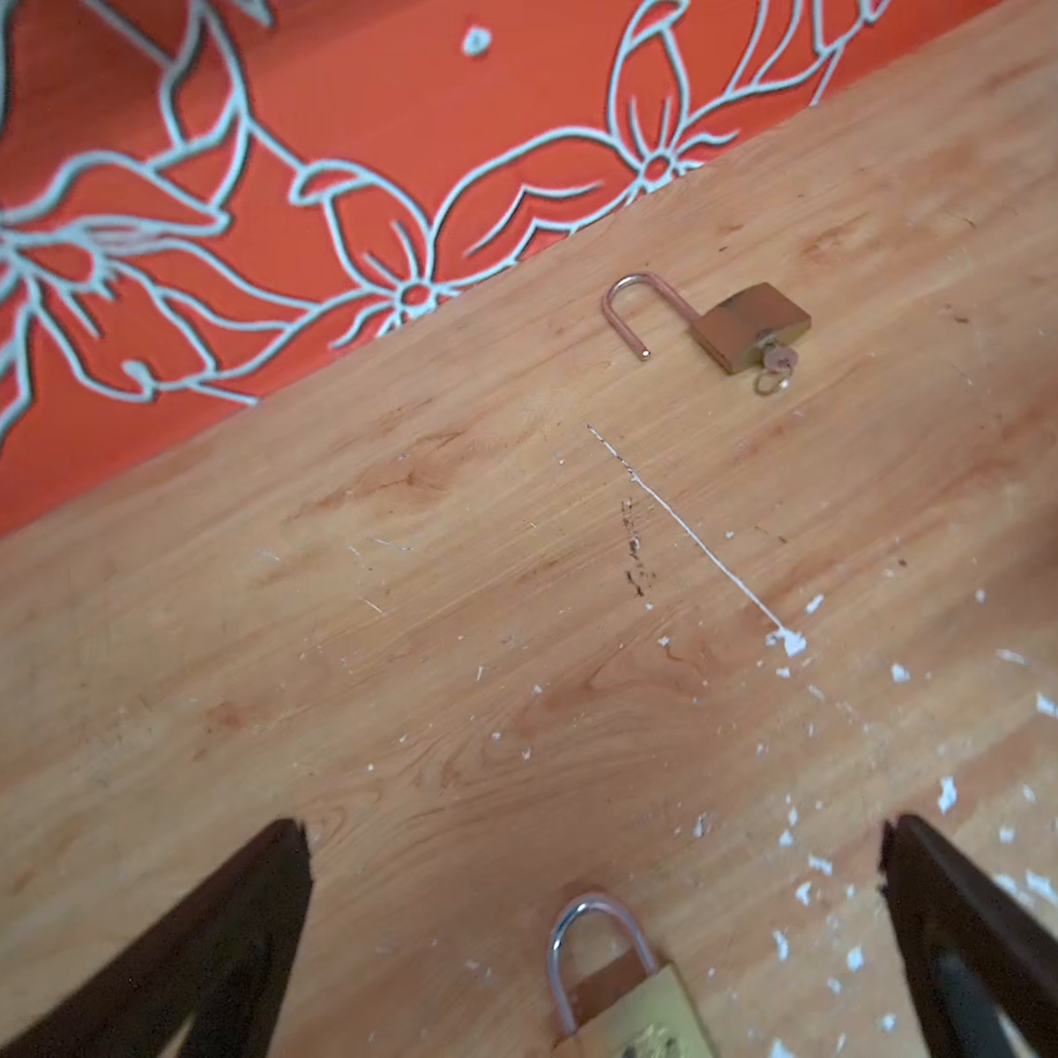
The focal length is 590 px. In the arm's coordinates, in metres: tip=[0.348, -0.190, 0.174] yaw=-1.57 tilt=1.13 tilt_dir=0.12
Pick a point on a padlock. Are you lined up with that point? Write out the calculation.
Padlock: pixel (645, 1019)
Spot straight below the gripper: (692, 932)
Gap right in the image ≈ -0.017 m
Gap up in the image ≈ -0.023 m
Image right, in the arm's axes = (cos(yaw), sin(yaw)) = (cos(-1.57), sin(-1.57)) = (0.001, -1.000)
Image up, in the arm's axes = (-sin(yaw), cos(yaw)) = (1.000, 0.001)
Move = gap right × image right + gap up × image up = -0.017 × (0.001, -1.000) + (-0.023) × (1.000, 0.001) = (-0.023, 0.017) m
Target = tip + move = (0.348, -0.190) + (-0.023, 0.017) = (0.325, -0.173) m
Distance to move = √((-0.023)² + 0.017²) = 0.029 m
Lined up (within 0.02 m)? 0.029 ≥ 0.02, so no
